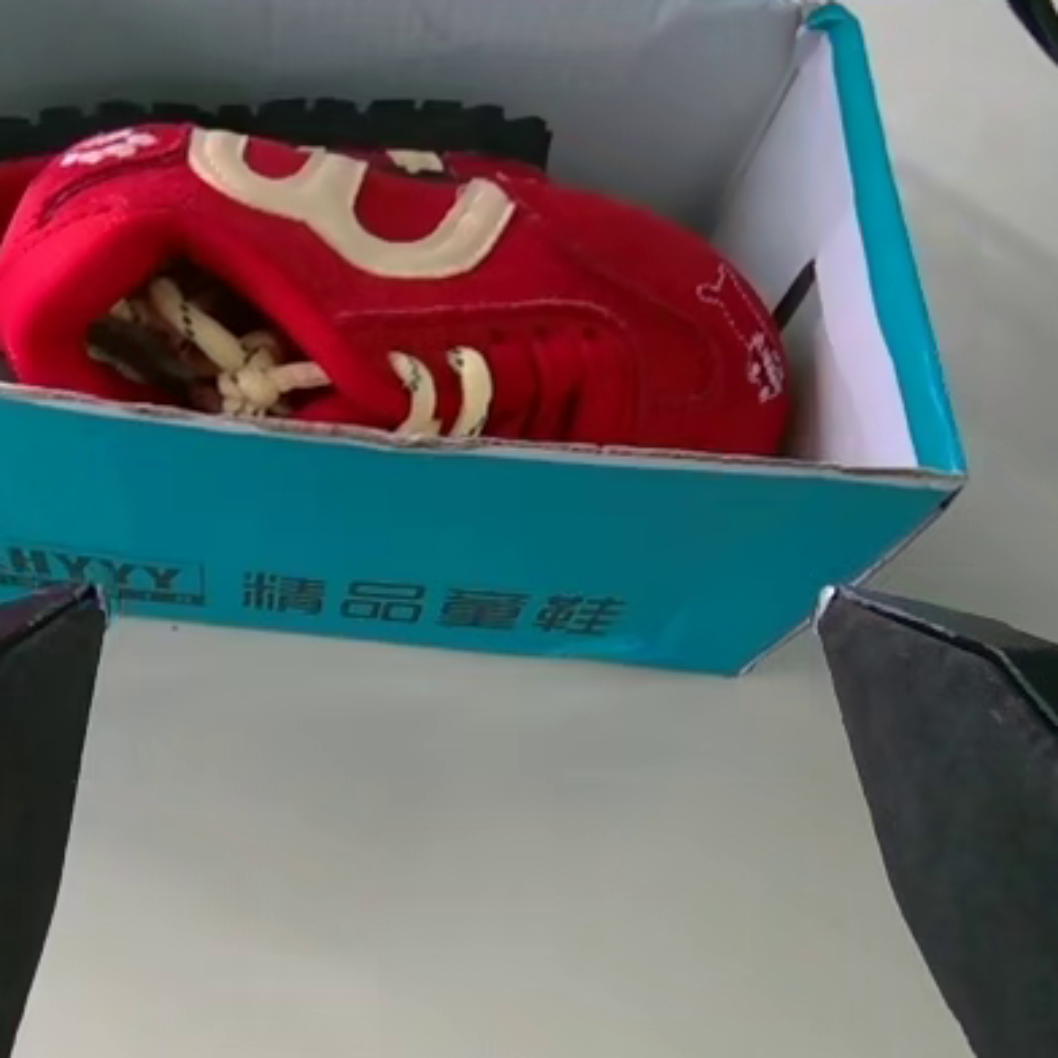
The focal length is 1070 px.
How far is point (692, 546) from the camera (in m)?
0.176
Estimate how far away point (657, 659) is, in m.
0.218
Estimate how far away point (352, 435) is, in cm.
15.5
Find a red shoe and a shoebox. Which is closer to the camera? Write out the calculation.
Red shoe: pixel (524, 309), depth: about 19.6 cm
Shoebox: pixel (686, 52), depth: about 23.1 cm
Depths: 19.6 < 23.1
Answer: red shoe
